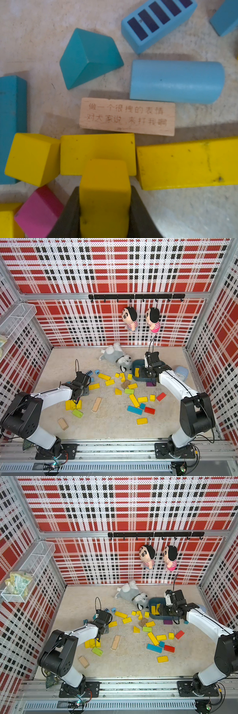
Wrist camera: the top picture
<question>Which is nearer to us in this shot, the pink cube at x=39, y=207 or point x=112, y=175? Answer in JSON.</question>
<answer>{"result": "point x=112, y=175"}</answer>
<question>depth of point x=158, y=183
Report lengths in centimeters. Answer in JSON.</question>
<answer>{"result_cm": 10.2}</answer>
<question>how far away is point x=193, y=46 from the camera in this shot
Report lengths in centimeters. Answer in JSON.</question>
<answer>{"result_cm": 12.8}</answer>
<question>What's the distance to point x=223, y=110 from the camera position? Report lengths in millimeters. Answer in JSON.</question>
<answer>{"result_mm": 123}</answer>
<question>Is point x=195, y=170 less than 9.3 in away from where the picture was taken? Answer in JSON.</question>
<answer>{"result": true}</answer>
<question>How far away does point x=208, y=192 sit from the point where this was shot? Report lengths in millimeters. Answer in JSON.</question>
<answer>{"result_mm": 116}</answer>
